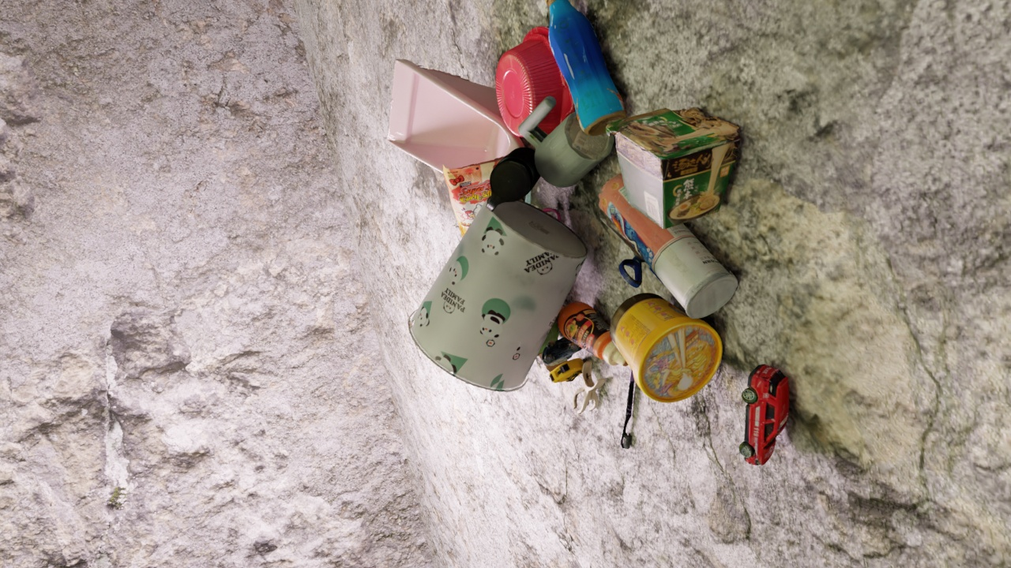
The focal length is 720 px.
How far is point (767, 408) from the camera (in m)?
0.815
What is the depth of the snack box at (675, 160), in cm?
83.4
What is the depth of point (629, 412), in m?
1.159
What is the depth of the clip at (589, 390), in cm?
126.9
